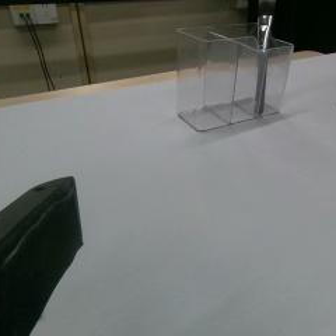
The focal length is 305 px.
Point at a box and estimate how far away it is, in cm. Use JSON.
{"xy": [230, 84], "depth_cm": 33.0}
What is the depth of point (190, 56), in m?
0.32
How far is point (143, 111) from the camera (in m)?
0.39
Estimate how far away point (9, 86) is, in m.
1.30
